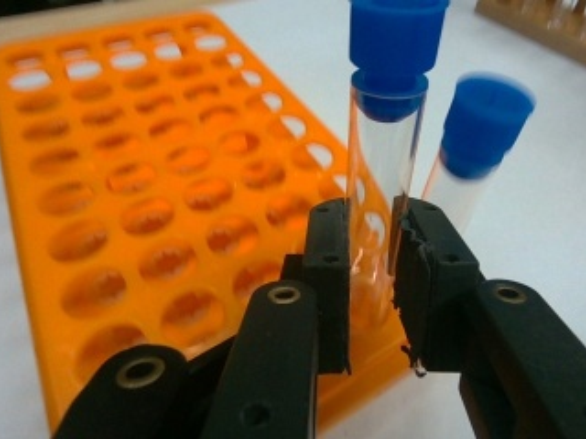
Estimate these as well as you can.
- From the camera's view, is it untrue that the blue cap seen at (493, 105) is not to the left of the blue-capped test tube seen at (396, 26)?
- no
- If you swept your gaze across the photo from one side edge to the other, which edge, right or left, should you start from to reach the blue-capped test tube as early as possible?
- right
- Before grasping, the arm should get the orange rack seen at (171, 160) into the image centre. Should the camera yaw right or left?
- left
- Which vertical edge of the picture, left or right, is nearest to the blue cap seen at (493, 105)?
- right
